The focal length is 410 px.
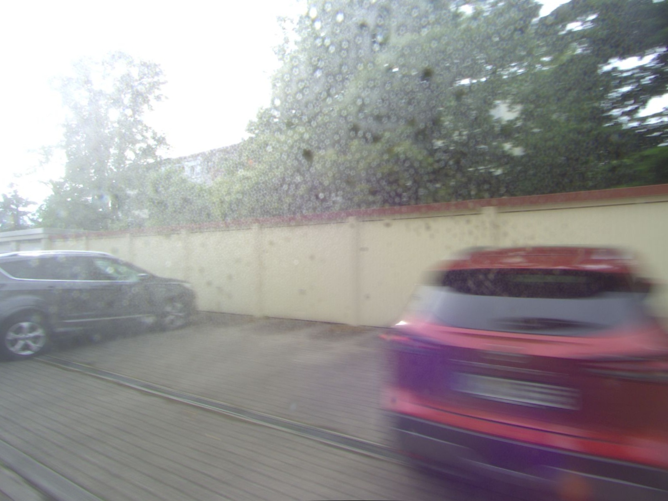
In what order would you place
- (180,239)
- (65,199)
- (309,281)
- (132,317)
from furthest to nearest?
(65,199), (180,239), (309,281), (132,317)

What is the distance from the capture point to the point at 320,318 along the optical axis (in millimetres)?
9277

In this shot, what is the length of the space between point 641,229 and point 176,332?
8584 mm

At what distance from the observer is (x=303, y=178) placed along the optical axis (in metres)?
13.7

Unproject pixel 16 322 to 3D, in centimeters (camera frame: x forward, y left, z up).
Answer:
(672, 502, -110)

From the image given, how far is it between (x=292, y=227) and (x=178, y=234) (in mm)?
4383

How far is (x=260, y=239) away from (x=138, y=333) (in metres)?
3.38

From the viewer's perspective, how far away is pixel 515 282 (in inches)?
94.3

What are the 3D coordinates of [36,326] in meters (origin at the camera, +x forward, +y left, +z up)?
(7.01, 4.90, -1.21)

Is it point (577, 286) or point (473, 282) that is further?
point (473, 282)

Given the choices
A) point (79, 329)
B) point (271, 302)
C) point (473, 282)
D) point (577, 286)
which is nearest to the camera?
point (577, 286)

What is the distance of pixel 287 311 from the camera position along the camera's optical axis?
9.86 m

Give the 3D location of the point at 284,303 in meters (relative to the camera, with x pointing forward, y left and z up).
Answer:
(9.92, 1.19, -1.24)

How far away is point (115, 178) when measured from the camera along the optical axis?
39.2 metres

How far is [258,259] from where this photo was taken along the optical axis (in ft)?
34.0

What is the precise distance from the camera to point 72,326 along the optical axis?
738cm

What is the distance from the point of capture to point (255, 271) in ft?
34.0

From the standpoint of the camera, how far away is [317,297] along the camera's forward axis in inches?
368

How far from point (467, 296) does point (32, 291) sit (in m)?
7.21

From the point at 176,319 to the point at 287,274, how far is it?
260 cm

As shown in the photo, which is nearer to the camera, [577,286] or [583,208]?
[577,286]

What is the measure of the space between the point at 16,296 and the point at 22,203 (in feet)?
116

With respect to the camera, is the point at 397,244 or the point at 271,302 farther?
the point at 271,302
